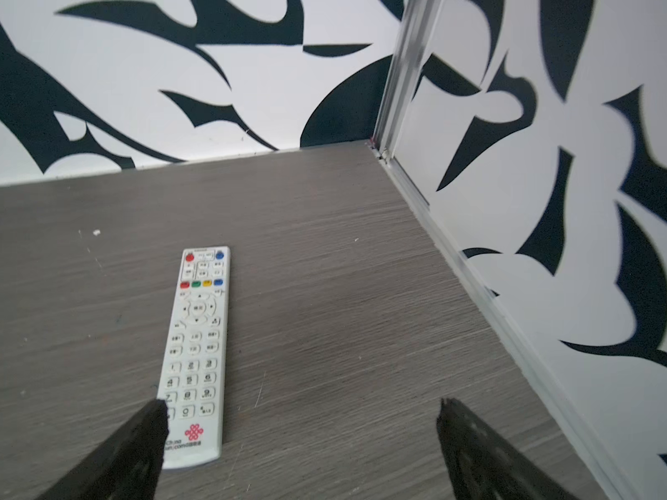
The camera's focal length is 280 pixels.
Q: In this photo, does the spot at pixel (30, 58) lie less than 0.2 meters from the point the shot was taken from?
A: no
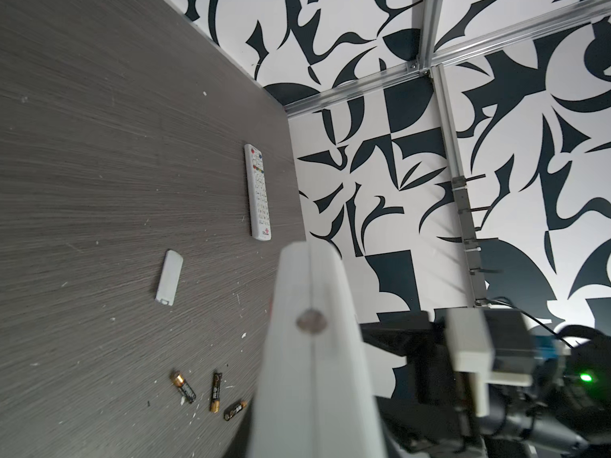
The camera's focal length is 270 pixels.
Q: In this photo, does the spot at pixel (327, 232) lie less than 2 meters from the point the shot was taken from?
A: yes
